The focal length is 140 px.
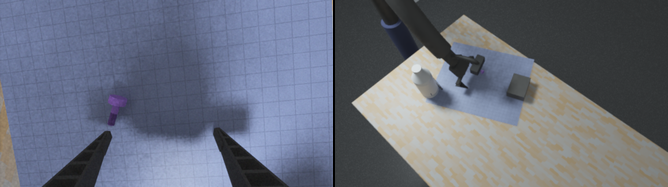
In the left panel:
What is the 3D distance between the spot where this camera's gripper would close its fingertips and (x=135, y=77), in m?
0.05

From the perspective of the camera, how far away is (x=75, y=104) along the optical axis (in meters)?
0.12

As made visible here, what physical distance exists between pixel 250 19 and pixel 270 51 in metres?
0.03

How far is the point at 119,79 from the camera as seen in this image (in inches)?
4.74

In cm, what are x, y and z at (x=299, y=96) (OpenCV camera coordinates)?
(10.6, 0.2, 11.0)

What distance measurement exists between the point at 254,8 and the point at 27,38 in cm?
19.5

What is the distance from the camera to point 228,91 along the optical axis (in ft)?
0.37

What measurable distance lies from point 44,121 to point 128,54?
0.10 m

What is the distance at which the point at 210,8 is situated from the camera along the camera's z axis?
110mm

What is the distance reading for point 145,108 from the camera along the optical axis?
0.12m

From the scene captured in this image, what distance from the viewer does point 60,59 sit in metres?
0.12

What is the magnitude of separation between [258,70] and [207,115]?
5.5 centimetres

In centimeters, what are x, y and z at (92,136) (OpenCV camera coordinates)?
(-6.8, 3.9, 12.6)

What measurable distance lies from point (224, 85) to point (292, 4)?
0.259 feet

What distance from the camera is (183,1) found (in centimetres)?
11.1

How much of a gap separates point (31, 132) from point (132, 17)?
0.14 meters

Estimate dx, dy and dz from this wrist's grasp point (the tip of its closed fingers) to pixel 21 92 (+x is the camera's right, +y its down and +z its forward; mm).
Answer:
(-132, -33, 13)

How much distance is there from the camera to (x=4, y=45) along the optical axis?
12.6 cm

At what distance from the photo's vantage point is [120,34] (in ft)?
0.39

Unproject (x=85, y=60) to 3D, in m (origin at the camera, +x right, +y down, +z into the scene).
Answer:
(-0.071, -0.029, 0.121)

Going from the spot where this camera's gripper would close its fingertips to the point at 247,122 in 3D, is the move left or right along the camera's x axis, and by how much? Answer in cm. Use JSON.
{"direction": "right", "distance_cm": 7.1}
